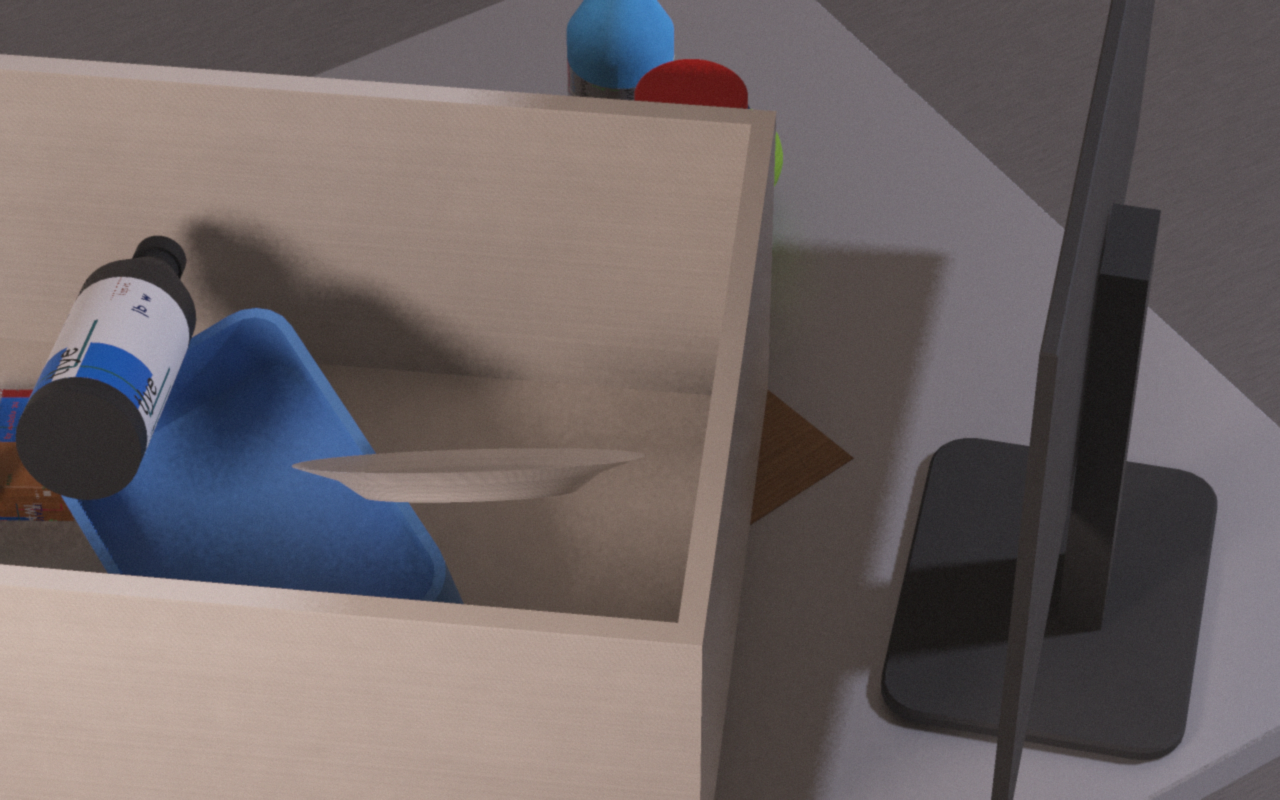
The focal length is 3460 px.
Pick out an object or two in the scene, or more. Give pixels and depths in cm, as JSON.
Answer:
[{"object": "monitor", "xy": [1102, 576], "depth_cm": 192.3}, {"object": "plate", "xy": [469, 481], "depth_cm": 175.7}]

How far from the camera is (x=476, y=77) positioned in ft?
7.596

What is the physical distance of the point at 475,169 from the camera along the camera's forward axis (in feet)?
6.531

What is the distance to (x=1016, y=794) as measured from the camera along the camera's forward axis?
6.180ft

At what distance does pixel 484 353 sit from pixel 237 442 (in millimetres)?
181

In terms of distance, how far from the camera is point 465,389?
210.2 cm

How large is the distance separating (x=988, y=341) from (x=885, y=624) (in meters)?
0.243

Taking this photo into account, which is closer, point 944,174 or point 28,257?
point 28,257

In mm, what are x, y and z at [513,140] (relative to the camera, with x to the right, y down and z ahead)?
(-72, -148, 1972)

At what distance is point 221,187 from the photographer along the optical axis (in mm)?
2024

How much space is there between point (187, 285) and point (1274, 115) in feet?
5.194

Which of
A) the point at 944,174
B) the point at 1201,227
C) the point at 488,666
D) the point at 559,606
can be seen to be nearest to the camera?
the point at 488,666

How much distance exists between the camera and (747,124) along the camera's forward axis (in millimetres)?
1943

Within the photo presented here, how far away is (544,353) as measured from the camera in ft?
6.854

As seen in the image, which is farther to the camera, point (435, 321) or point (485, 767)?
point (435, 321)

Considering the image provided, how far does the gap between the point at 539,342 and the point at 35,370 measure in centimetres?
31.1

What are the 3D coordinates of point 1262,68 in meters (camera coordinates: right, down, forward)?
(0.616, -0.328, 3.427)

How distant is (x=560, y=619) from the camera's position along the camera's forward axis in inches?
66.22
